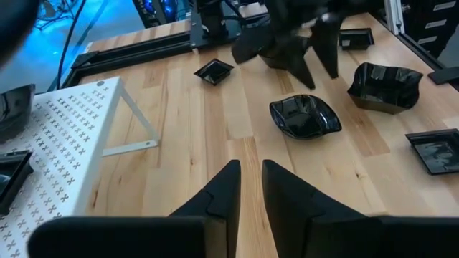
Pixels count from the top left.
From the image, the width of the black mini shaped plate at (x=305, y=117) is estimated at 8.5cm.
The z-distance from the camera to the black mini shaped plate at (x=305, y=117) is 34.8cm.
